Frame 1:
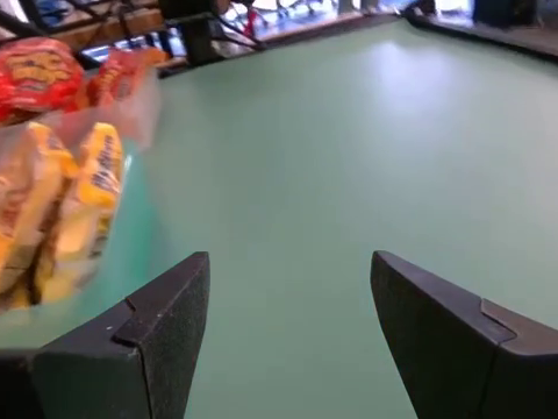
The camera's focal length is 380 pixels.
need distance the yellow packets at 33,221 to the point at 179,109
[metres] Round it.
0.36 metres
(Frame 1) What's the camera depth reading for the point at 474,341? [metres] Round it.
0.07 metres
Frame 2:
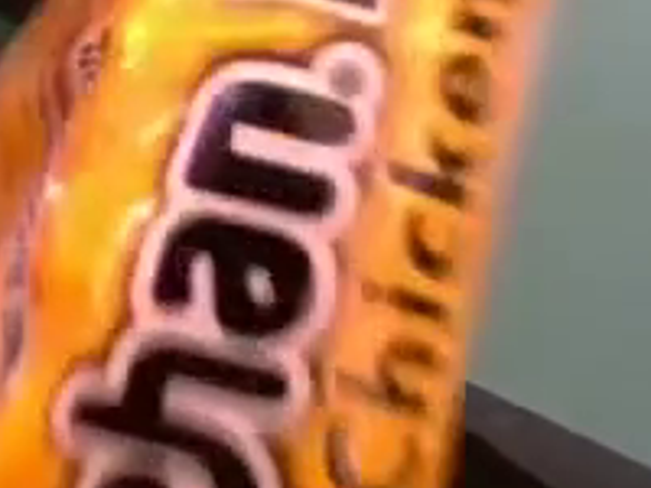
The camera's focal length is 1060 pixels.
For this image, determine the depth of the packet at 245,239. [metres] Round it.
0.07 metres
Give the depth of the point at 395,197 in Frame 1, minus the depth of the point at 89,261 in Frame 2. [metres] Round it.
0.23 metres
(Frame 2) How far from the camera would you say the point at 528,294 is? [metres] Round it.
0.14 metres
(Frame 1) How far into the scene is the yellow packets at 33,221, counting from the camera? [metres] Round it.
0.23 metres
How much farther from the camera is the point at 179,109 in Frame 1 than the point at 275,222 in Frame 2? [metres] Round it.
0.49 metres
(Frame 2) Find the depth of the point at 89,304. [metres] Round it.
0.07 metres
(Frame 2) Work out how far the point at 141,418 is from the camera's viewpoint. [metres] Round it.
0.06 metres
